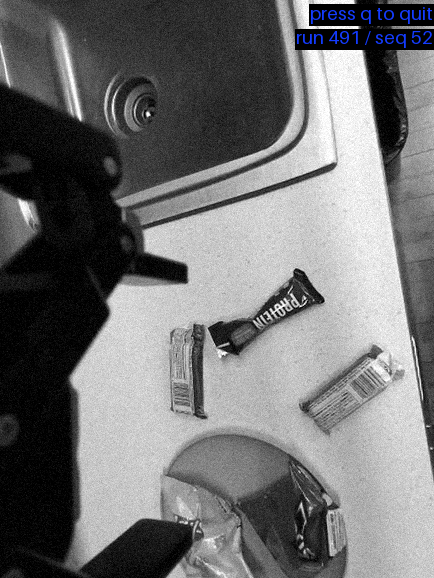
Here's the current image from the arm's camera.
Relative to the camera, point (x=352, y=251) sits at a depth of 49 centimetres.
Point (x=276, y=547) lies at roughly 49 centimetres from the camera.
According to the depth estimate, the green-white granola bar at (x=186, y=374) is 57 centimetres from the camera.
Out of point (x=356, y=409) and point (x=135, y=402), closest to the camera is point (x=356, y=409).
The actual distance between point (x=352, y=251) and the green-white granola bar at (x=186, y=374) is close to 26 centimetres.
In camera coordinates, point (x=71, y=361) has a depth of 8 centimetres.
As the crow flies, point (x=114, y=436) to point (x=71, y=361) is 63 centimetres.
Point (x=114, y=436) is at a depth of 66 centimetres.
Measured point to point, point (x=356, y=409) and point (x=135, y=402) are 32 centimetres apart.
